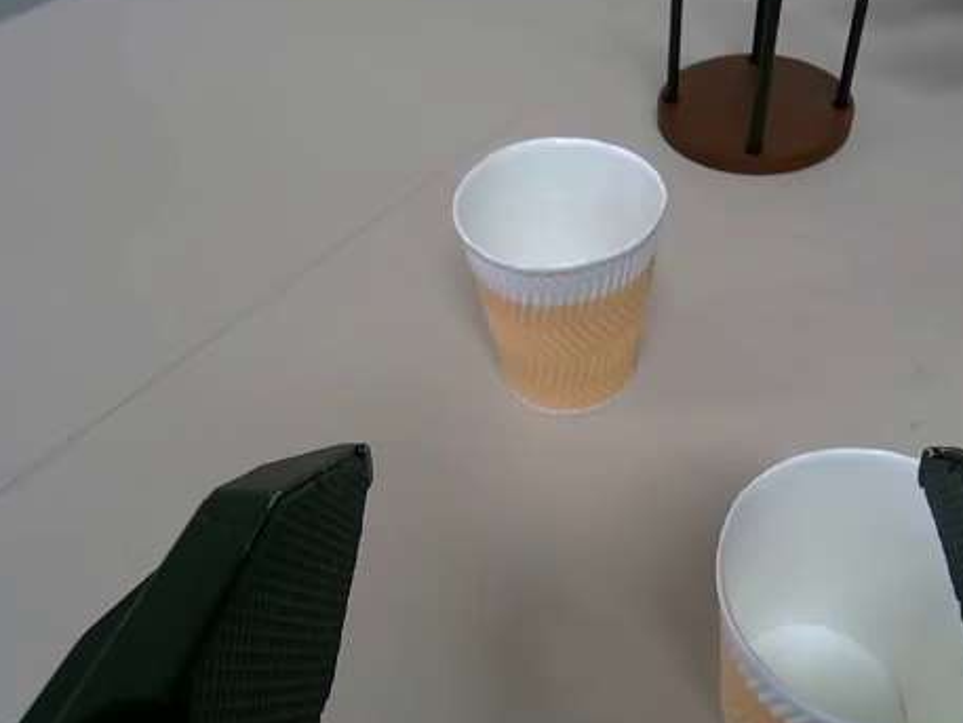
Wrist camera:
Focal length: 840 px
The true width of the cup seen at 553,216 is 6.2 cm.
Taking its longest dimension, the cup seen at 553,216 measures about 9.7 cm.
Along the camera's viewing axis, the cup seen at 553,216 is 30.8 cm out.
